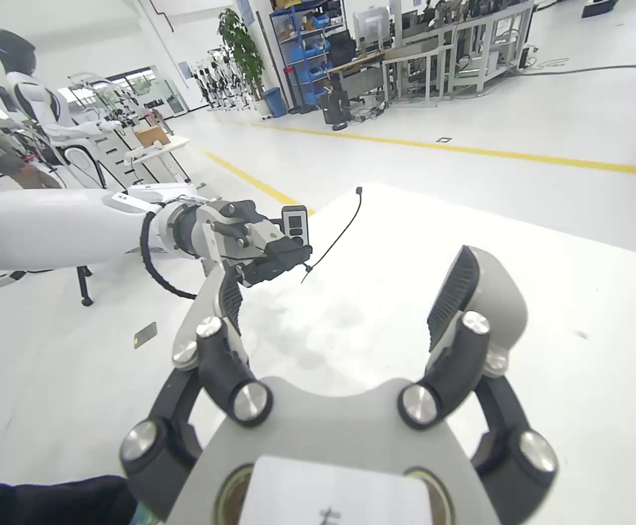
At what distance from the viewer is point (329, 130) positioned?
11.538 feet

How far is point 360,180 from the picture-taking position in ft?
6.972

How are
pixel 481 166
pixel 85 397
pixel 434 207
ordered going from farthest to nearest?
pixel 481 166
pixel 85 397
pixel 434 207

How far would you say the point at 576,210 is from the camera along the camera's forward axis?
1.262 m

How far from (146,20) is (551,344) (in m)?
7.523

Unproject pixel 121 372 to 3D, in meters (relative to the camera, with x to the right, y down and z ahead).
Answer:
(-1.122, 0.663, 1.153)

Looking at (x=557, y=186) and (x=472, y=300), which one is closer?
(x=472, y=300)

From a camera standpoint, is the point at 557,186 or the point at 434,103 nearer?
the point at 557,186

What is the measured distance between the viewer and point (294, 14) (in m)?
3.743

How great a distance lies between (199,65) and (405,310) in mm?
7017

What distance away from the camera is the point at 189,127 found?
5.078 meters

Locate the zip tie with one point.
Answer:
(341, 233)

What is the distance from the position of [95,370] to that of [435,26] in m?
5.009

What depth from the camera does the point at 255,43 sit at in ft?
14.176

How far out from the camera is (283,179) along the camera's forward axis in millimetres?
2518

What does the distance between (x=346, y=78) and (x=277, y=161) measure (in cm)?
191.0

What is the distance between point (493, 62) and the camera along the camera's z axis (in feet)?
9.739

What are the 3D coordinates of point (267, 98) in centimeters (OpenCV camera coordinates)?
(-150.0, -315.4, 472.5)
